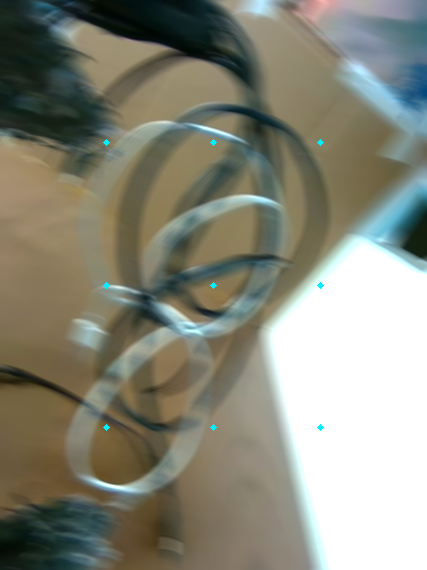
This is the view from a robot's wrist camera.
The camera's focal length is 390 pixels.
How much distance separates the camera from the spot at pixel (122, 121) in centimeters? approximately 92.6 cm
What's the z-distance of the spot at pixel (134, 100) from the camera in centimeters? approximately 91.2 cm
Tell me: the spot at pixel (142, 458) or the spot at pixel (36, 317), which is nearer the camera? the spot at pixel (142, 458)
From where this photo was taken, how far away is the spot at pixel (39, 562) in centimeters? approximately 6.7 cm
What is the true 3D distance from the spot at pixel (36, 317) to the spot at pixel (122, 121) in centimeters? approximately 61.6 cm
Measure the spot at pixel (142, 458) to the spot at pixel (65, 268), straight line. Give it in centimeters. approximately 34.6 cm
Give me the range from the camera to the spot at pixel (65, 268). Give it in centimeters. approximately 62.1 cm
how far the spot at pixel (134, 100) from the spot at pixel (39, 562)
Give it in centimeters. approximately 97.8 cm
